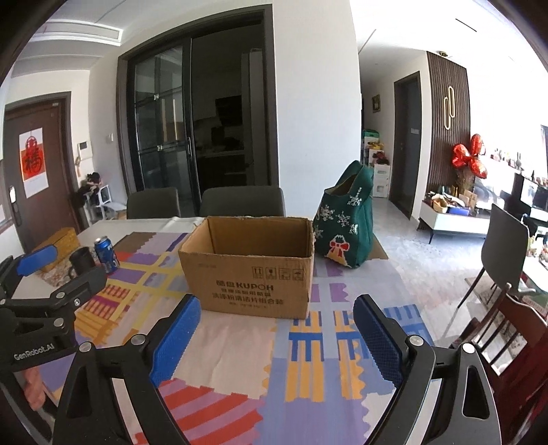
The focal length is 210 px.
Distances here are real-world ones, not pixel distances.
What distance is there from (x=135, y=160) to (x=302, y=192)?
1628 millimetres

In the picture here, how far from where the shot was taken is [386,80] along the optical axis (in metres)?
2.556

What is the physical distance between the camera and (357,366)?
0.904 ft

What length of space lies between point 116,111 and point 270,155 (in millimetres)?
1617

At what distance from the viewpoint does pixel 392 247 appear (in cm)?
193.8

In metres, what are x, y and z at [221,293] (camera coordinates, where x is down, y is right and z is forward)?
(0.105, -0.101, 0.365)

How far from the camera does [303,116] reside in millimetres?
1269

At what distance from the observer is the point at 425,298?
1262 millimetres

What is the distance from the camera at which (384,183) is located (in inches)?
126.99

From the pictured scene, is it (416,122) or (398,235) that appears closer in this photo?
(398,235)

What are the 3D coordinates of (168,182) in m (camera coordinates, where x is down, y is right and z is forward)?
(-0.500, -1.018, 1.745)

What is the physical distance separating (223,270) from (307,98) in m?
1.345

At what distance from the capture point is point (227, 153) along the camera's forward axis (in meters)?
2.970

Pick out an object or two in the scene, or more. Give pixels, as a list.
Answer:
- wooden chair (513,335)
- dark chair (503,246)

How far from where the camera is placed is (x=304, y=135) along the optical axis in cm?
133.0

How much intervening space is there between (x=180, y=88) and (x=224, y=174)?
1836 mm

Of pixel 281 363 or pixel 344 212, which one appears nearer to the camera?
pixel 281 363

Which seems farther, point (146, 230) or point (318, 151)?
point (318, 151)
